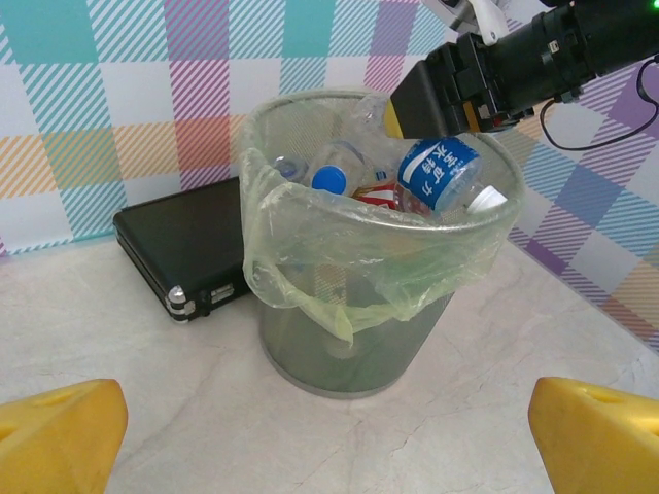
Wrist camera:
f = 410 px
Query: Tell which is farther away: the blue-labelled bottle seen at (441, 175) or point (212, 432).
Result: Point (212, 432)
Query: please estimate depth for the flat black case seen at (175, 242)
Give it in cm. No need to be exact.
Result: 55 centimeters
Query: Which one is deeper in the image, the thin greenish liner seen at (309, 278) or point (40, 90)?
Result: Point (40, 90)
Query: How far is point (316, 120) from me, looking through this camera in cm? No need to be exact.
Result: 45 centimeters
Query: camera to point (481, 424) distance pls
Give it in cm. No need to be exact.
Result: 49 centimeters
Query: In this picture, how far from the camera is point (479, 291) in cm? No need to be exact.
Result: 67 centimeters
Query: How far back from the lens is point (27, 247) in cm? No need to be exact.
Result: 61 centimeters
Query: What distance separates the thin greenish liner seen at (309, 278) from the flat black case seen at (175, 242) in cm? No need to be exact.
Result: 30 centimeters
